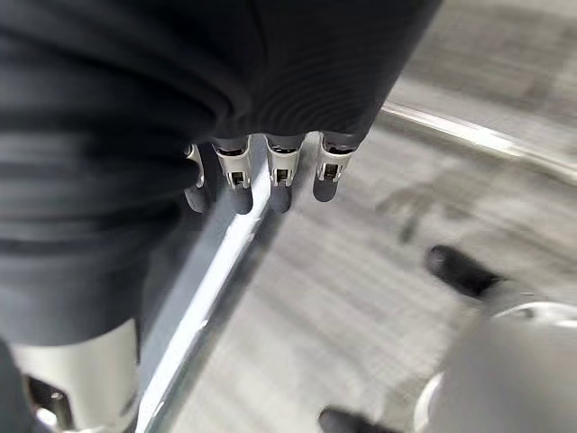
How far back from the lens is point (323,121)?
Maybe 86 millimetres.
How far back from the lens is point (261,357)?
Maybe 730 millimetres.
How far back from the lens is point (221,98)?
Maybe 61 millimetres.
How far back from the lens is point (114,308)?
Maybe 63 millimetres.
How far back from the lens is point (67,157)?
Maybe 46 millimetres.
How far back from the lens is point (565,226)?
Maybe 498 millimetres.
